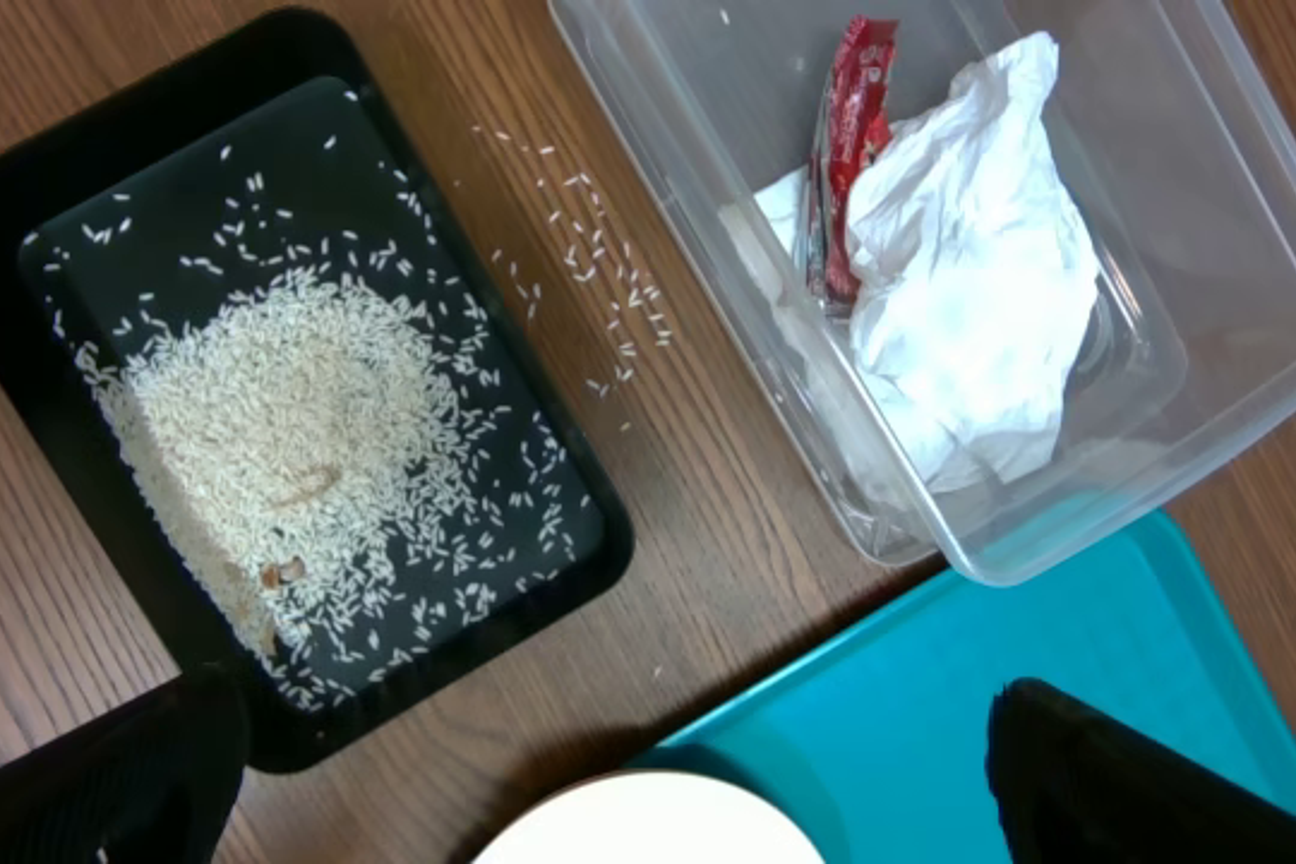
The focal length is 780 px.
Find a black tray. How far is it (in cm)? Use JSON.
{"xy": [39, 190], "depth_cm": 32.6}
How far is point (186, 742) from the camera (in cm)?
8.2
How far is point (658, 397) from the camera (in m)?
0.363
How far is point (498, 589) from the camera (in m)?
0.354
